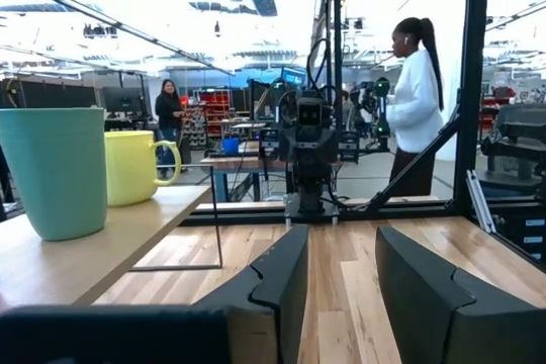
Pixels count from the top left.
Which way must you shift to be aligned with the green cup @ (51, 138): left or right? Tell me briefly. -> left
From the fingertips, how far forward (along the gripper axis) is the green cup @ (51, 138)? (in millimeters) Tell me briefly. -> Estimated 177mm.
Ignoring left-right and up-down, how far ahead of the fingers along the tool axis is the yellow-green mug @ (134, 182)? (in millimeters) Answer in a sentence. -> I'd say 293mm.
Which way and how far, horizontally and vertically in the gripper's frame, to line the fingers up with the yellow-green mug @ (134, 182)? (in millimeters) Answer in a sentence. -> Move the gripper 244mm to the left and 83mm down.
